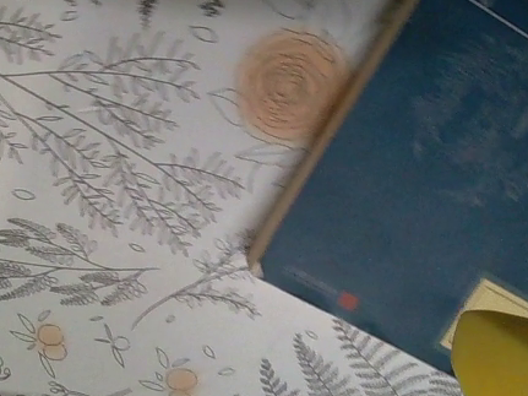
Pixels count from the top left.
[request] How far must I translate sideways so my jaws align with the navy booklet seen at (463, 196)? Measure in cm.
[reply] 8.8 cm right.
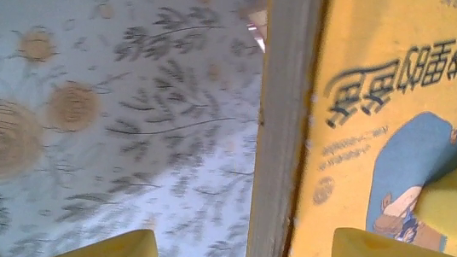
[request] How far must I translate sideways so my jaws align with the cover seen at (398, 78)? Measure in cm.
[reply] 5.0 cm right.
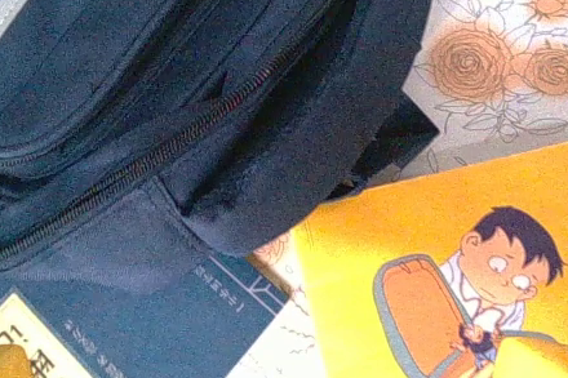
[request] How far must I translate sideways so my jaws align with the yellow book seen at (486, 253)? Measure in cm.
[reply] 10.1 cm right.
